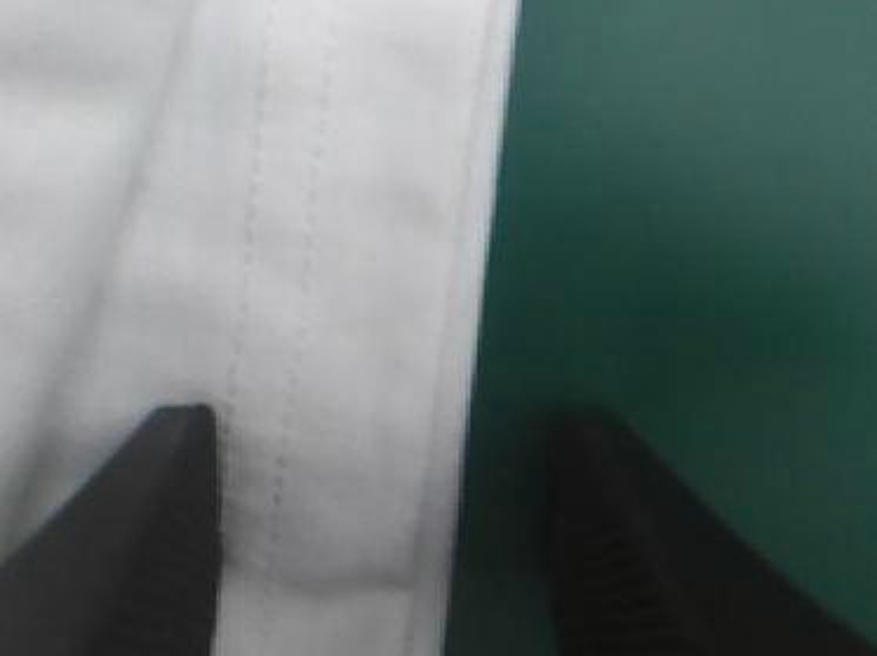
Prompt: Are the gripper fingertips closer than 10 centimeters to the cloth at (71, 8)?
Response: Yes

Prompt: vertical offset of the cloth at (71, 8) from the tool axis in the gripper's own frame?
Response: Up: 5.0 centimeters

